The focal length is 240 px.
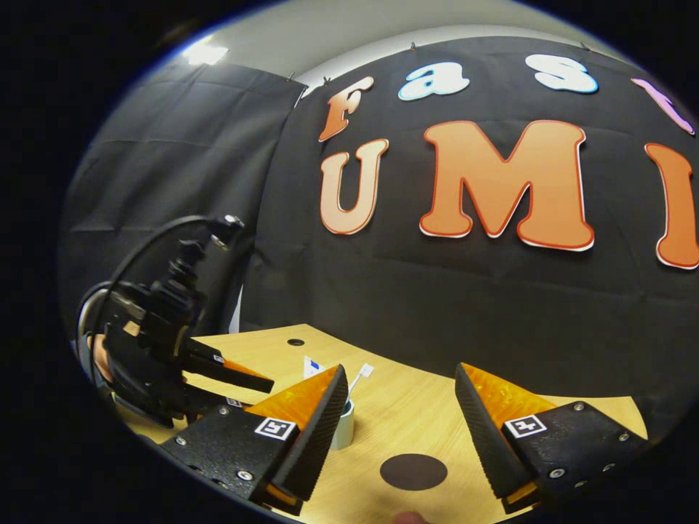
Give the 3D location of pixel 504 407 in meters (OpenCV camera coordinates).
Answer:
(0.067, 0.078, 0.068)

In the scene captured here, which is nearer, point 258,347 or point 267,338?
point 258,347

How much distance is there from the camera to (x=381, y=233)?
567mm

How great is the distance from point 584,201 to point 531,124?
0.21 m

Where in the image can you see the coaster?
(413, 471)

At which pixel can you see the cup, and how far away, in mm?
(345, 429), 239 mm

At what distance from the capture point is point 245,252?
960 mm

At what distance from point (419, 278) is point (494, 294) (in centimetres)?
17.1

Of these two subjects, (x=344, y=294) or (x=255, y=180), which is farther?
(x=255, y=180)

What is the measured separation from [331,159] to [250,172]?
428 mm

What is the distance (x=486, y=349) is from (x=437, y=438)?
22.7 cm

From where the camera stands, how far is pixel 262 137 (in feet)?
2.92

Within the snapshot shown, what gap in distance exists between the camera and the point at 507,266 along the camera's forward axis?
0.35m

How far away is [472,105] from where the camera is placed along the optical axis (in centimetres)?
37.1

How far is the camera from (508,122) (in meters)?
0.32

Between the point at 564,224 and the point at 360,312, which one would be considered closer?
the point at 564,224

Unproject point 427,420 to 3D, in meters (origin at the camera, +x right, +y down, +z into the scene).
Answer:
(0.117, 0.316, 0.300)

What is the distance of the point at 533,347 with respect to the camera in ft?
0.99

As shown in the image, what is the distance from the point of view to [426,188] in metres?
0.47
